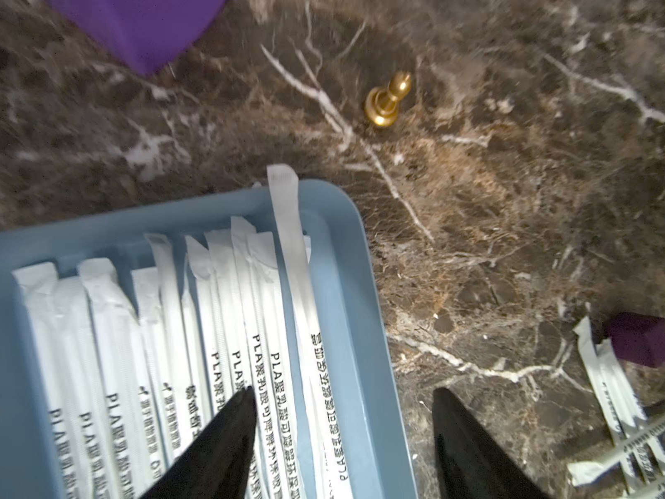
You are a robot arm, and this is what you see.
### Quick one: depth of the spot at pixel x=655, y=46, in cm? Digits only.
27

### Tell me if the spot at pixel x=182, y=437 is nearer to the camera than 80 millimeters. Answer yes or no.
no

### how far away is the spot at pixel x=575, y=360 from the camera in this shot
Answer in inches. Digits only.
9

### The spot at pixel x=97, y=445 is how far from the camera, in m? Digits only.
0.14

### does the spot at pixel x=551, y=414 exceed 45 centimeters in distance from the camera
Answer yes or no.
no

